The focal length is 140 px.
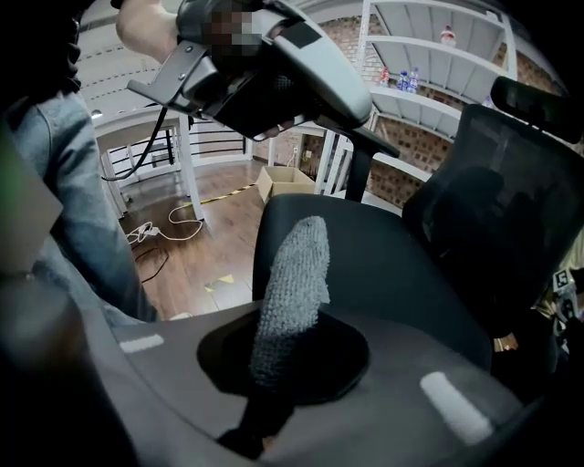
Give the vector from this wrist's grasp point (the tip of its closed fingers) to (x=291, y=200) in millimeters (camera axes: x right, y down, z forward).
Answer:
(11, -113, 162)

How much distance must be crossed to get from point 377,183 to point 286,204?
4.901ft

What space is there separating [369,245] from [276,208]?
0.18m

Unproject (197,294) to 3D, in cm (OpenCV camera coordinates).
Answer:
(-41.6, 29.1, 52.5)

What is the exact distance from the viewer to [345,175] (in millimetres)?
1495

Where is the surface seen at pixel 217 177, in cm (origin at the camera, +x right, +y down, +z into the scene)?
(-96.2, -71.1, 166.6)

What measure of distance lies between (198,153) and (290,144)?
64.69 inches

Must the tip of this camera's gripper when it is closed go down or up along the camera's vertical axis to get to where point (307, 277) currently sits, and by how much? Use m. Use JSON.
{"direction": "up", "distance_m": 0.025}

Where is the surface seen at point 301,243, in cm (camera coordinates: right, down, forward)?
(0.8, 0.9, 9.0)

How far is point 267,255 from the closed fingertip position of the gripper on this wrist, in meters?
0.08

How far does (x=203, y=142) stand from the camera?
6.485 ft

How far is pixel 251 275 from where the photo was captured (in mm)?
658

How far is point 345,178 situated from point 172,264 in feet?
5.86

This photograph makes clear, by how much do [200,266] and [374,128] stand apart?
1856mm

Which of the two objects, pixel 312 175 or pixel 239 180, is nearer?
pixel 239 180

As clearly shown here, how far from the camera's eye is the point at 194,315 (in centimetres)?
45.4

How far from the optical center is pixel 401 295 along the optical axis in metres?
0.15

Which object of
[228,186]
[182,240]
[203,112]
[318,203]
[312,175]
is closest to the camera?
[203,112]

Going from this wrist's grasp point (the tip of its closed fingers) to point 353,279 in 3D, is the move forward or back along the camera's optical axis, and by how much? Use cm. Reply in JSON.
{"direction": "forward", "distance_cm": 5.3}

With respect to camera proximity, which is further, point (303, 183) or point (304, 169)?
point (304, 169)

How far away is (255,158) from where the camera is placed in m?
2.67

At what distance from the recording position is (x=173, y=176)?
1610 mm

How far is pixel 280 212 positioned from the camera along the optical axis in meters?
0.24

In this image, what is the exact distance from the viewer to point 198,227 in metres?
0.86

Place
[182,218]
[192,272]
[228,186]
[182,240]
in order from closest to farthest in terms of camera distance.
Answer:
[192,272]
[182,240]
[182,218]
[228,186]

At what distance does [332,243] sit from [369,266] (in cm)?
6.4
